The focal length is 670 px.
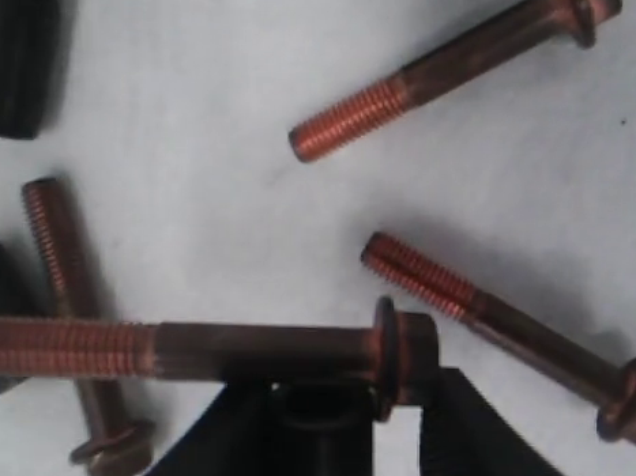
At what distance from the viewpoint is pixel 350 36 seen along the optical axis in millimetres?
136

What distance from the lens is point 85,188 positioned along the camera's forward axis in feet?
0.48

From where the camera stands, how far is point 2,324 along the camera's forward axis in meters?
0.10

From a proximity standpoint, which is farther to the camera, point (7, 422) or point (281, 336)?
point (7, 422)

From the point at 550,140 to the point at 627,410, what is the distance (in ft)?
0.18

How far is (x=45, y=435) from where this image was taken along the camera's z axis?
0.500 feet

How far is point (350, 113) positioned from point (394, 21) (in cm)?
2.2

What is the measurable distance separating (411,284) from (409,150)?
0.03m

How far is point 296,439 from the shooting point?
98 millimetres

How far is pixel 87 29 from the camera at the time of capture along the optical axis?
142 mm

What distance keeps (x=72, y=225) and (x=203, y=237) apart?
2.8 centimetres

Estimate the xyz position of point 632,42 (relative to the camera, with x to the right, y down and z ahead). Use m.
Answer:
(0.061, -0.038, 0.130)

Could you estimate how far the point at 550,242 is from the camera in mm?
136

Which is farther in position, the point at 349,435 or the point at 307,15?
the point at 307,15

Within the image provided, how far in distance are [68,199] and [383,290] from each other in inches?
2.75

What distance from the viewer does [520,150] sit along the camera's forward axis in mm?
135

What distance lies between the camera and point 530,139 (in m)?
0.13

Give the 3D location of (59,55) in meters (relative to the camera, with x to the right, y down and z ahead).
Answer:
(-0.054, -0.038, 0.143)

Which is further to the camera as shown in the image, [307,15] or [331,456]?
[307,15]

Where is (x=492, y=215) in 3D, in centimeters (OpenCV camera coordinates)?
(3.6, -0.5, 13.6)

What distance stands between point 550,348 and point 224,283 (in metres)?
0.07
